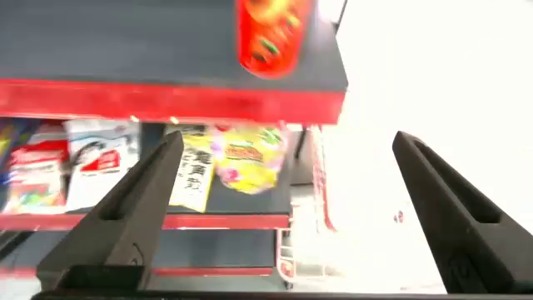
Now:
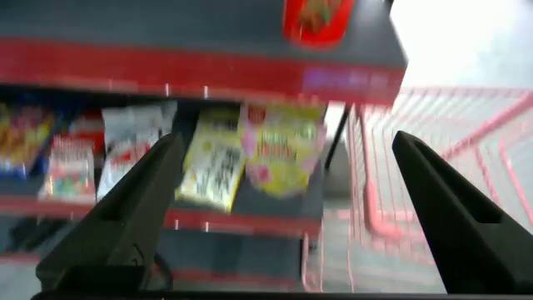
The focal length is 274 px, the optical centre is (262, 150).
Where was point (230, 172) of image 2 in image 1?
[201, 174]
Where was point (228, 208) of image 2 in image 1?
[203, 206]
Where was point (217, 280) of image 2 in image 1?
[196, 274]
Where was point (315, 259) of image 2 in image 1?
[287, 247]
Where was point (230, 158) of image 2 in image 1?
[200, 162]
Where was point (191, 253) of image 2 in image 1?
[169, 251]
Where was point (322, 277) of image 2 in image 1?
[295, 262]
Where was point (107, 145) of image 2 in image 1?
[73, 156]
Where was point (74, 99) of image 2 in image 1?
hidden
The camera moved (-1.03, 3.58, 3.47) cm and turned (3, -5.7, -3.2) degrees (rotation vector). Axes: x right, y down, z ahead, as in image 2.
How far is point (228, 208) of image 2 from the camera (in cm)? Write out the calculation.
In image 1: (203, 206)
Lens distortion: small
Corrected for the turn = (203, 206) rotated by (-3, 5.7, 3.2) degrees = (227, 217)
Parallax in y = 217 − 208 = 9 px, too small to triangulate
Depth by eye ≈ 59.4 cm
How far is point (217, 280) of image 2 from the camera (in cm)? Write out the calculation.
In image 1: (196, 274)
Lens distortion: small
Corrected for the turn = (196, 274) rotated by (-3, 5.7, 3.2) degrees = (216, 286)
Parallax in y = 286 − 280 = 6 px, too small to triangulate
Depth by eye ≈ 89.9 cm
